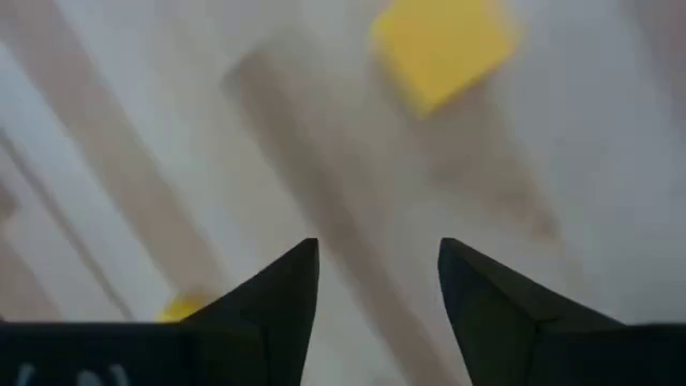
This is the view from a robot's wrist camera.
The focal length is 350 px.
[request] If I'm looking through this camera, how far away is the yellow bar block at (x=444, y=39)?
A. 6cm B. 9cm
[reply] B
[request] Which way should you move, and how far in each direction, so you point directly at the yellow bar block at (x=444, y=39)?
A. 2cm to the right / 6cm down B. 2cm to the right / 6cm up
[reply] B
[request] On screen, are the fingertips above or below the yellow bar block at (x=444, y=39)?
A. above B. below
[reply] B
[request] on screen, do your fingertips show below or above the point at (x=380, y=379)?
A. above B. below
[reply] A
